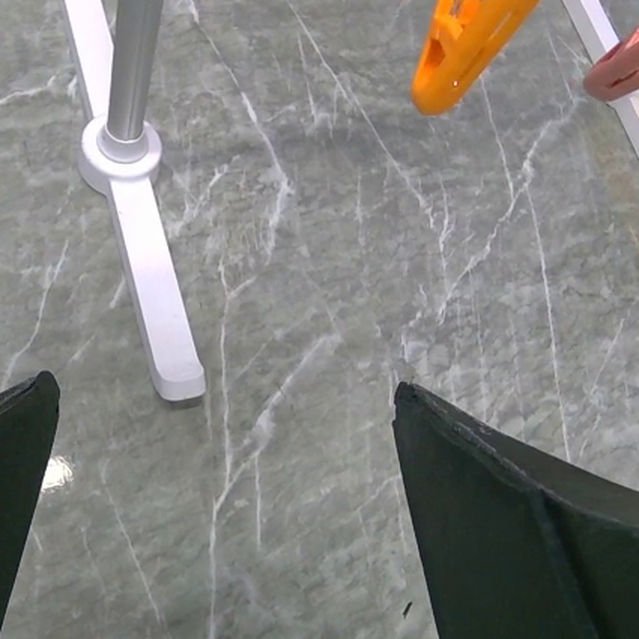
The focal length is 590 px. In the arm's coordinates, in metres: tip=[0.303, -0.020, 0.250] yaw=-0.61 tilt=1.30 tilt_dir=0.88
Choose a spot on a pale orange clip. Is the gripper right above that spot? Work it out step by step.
Pale orange clip: at (478, 15)
Going straight down, the gripper lands at: (132, 500)
Gap right in the image: about 0.059 m
Gap up in the image: about 0.101 m
Image right, in the arm's axes = (cos(yaw), sin(yaw)) = (cos(-0.61), sin(-0.61)) = (0.820, -0.573)
Image up, in the arm's axes = (-sin(yaw), cos(yaw)) = (0.573, 0.820)
Move = gap right * image right + gap up * image up = 0.059 * (0.820, -0.573) + 0.101 * (0.573, 0.820) = (0.106, 0.049) m
Goal = tip + move = (0.303, -0.020) + (0.106, 0.049) = (0.409, 0.029) m
Distance to move = sqrt(0.106^2 + 0.049^2) = 0.117 m
Lined up (within 0.02 m)? 0.117 >= 0.02, so no
